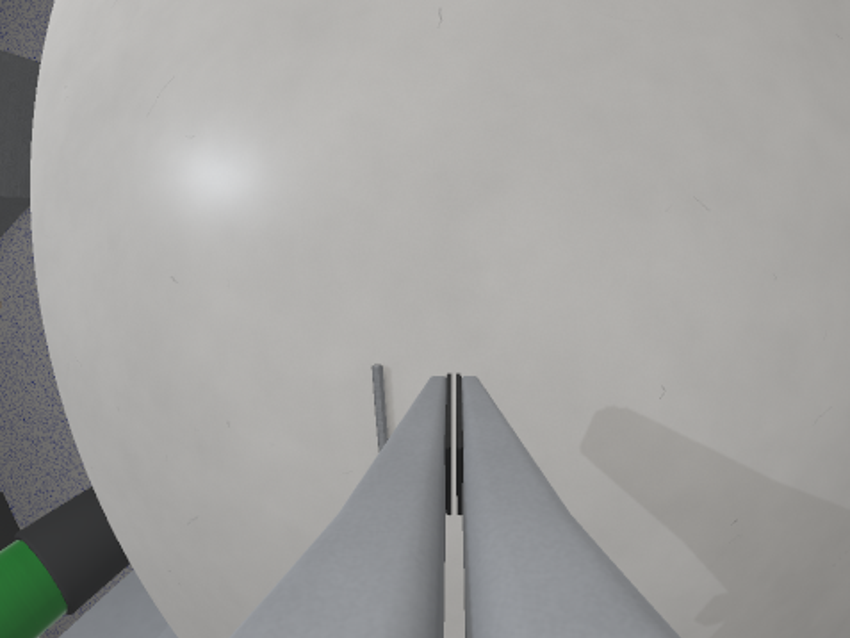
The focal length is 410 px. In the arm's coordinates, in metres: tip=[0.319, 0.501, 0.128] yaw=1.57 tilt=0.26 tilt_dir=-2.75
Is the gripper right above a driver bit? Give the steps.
Driver bit: pixel (380, 405)
Spot straight below the gripper: (466, 365)
Offset right in the picture ≈ -0.030 m
Offset up in the picture ≈ -0.014 m
Picture right, in the arm's axes = (cos(yaw), sin(yaw)) = (cos(1.57), sin(1.57)) = (0.001, 1.000)
Picture up, in the arm's axes = (-sin(yaw), cos(yaw)) = (-1.000, 0.001)
Move = offset right × picture right + offset up × picture up = -0.030 × (0.001, 1.000) + (-0.014) × (-1.000, 0.001) = (0.014, -0.030) m
New position = tip + move = (0.319, 0.501) + (0.014, -0.030) = (0.333, 0.471) m
Distance to move = √(0.014² + (-0.030)²) = 0.033 m
Lined up (within 0.02 m)? 0.033 ≥ 0.02, so no
